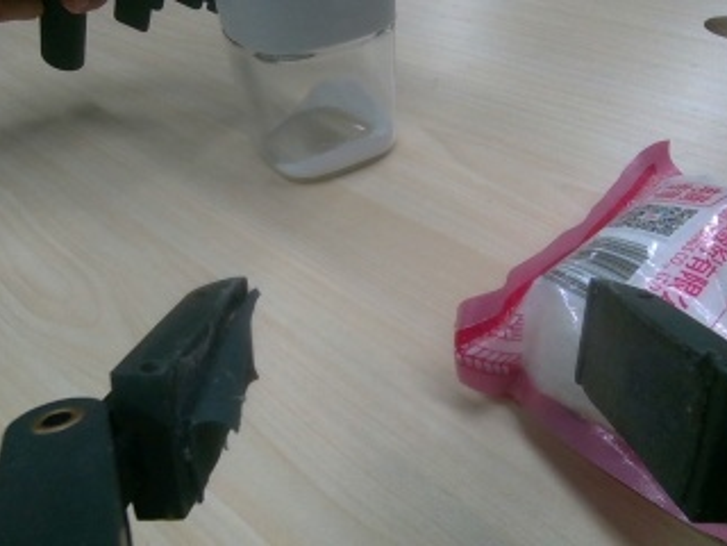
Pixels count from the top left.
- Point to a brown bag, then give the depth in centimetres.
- I can't find the brown bag in this picture.
- Which one is closer to the lens, the spot at pixel (166, 235) or the spot at pixel (7, 112), in this image? Answer in a sentence.
- Of the spot at pixel (166, 235) and the spot at pixel (7, 112), nearest the camera position is the spot at pixel (166, 235).
- how much farther is the spot at pixel (112, 251) compared to the spot at pixel (609, 319)
Answer in a sentence.
- The depth offset of the spot at pixel (112, 251) relative to the spot at pixel (609, 319) is 14 centimetres.
